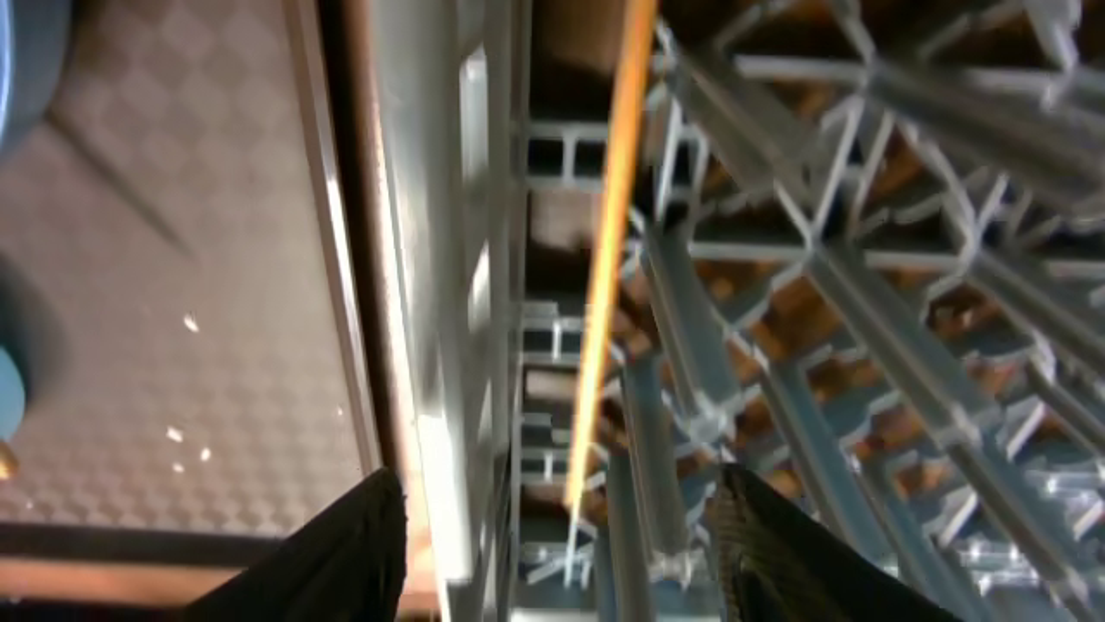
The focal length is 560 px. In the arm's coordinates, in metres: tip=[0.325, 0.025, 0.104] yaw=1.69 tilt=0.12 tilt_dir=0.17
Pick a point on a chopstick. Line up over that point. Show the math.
Chopstick: at (605, 294)
Spot straight below the gripper: (547, 235)
Error right in the picture ~ 0.019 m
Error up in the picture ~ -0.013 m
Picture right, in the arm's axes = (cos(yaw), sin(yaw)) = (cos(1.69), sin(1.69)) = (-0.119, 0.993)
Picture up, in the arm's axes = (-sin(yaw), cos(yaw)) = (-0.993, -0.119)
Move = error right * picture right + error up * picture up = 0.019 * (-0.119, 0.993) + (-0.013) * (-0.993, -0.119) = (0.011, 0.020) m
Target = tip + move = (0.325, 0.025) + (0.011, 0.020) = (0.336, 0.045) m
Length of the move = sqrt(0.011**2 + 0.020**2) = 0.023 m
Lined up before the move (within 0.02 m)? 0.023 >= 0.02, so no
